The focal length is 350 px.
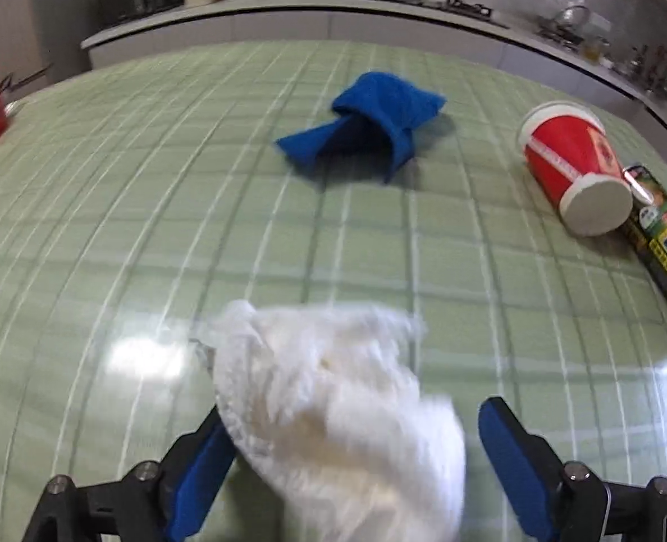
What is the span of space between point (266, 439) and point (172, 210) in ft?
0.481

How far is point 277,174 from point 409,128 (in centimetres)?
10.1

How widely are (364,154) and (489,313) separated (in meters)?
0.128

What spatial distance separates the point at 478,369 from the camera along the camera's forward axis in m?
0.126

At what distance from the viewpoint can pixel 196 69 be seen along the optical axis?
33.3cm

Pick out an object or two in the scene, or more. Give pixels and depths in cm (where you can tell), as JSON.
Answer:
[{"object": "crumpled white tissue", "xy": [336, 420], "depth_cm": 7.1}, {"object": "kitchen counter", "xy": [313, 10]}, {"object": "blue cloth", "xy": [369, 120], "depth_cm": 17.8}, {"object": "red paper cup", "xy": [573, 165], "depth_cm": 16.0}, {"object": "green checked tablecloth", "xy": [88, 263], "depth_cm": 15.3}]

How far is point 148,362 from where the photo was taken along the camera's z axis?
12.3 centimetres

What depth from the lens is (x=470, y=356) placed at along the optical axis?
0.129 meters

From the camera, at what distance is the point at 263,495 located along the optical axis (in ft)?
0.312

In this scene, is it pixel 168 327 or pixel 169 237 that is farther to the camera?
pixel 169 237

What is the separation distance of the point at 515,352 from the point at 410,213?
8.9 centimetres

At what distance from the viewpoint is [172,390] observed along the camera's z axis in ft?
0.381

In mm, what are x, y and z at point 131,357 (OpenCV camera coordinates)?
(-86, 34, 123)

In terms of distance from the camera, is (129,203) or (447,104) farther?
(447,104)

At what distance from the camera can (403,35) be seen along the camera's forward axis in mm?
1187

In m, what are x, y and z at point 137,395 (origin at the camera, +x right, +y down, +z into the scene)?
(-0.079, 0.047, 0.113)

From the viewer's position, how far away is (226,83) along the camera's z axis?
29.4 centimetres
